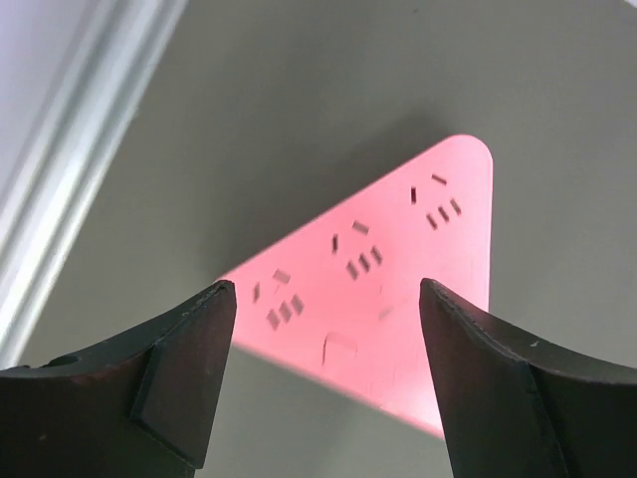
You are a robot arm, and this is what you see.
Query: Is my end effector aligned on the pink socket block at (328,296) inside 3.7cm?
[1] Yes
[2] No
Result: 1
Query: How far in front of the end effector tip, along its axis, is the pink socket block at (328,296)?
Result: 0.009m
